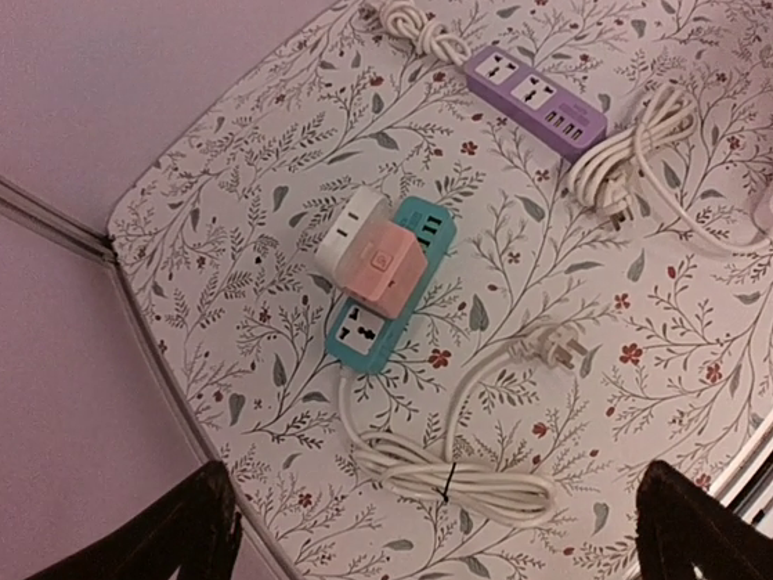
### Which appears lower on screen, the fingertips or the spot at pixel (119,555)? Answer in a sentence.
In the 2D image, the spot at pixel (119,555) appears lower than the fingertips.

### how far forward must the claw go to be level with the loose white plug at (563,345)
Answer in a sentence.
Looking down the gripper's axis, the fingertips are behind the loose white plug at (563,345) by 23.5 centimeters.

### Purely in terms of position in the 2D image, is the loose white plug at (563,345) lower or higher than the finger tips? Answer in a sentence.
The loose white plug at (563,345) is higher in the 2D image.

